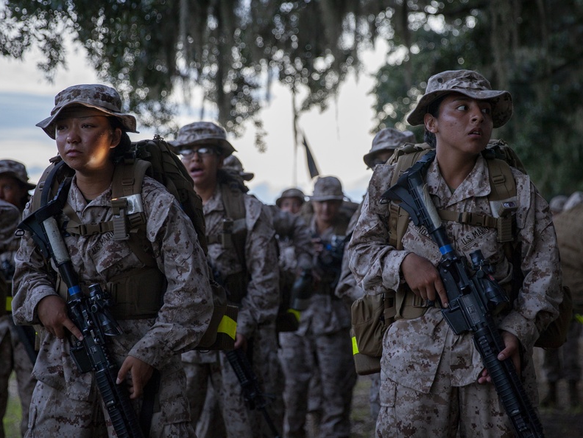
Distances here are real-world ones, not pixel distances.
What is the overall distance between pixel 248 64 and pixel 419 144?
6214 millimetres

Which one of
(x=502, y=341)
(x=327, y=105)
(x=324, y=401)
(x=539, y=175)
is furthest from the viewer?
(x=539, y=175)

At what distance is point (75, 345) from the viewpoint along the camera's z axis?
10.7 ft

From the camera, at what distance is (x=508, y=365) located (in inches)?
122

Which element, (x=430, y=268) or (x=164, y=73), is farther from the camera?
(x=164, y=73)

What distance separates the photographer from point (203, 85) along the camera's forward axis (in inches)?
339

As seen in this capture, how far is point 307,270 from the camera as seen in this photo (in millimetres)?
7356

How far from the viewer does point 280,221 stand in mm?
7289

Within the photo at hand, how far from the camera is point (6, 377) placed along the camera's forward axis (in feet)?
19.8

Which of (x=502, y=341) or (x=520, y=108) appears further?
(x=520, y=108)

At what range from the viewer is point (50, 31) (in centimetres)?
640

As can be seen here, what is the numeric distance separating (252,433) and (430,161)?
104 inches

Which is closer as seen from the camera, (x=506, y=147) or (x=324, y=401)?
(x=506, y=147)

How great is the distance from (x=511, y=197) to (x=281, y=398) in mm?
3356

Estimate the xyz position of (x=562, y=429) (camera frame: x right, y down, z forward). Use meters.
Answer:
(2.87, 2.23, 7.82)

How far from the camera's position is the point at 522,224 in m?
3.33

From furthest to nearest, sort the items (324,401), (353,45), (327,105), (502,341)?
(327,105)
(353,45)
(324,401)
(502,341)

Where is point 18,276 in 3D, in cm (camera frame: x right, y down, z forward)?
(-130, 27, 352)

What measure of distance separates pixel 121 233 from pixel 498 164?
1770mm

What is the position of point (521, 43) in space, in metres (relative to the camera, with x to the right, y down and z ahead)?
(3.49, -2.65, 11.21)

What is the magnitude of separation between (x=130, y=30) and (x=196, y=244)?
4.57 meters

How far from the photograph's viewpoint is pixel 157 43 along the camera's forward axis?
317 inches

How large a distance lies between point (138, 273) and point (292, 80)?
665 cm
